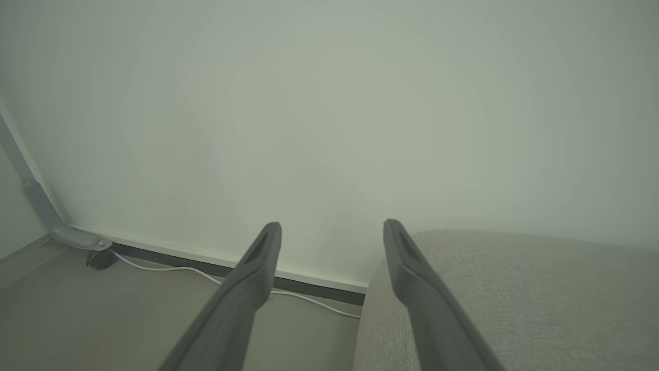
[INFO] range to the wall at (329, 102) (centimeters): 42.0
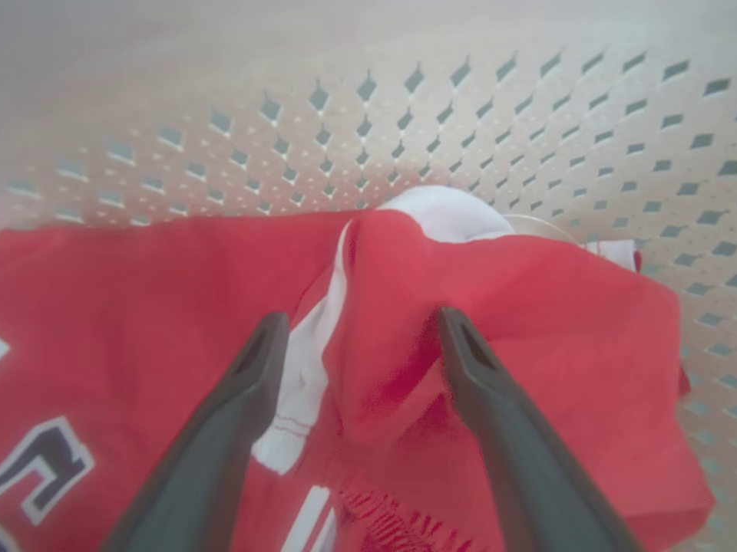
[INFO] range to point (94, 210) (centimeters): 14.5
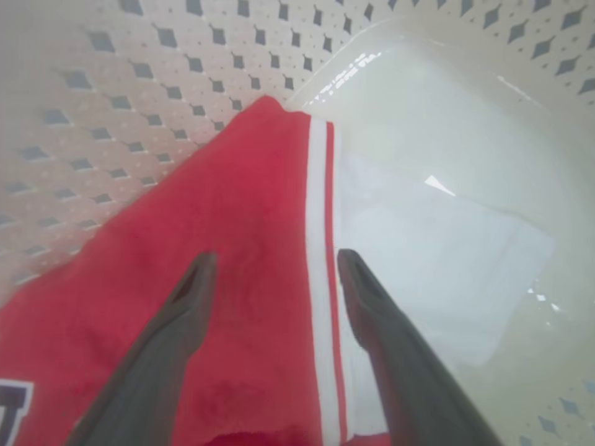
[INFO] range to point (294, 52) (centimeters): 16.5
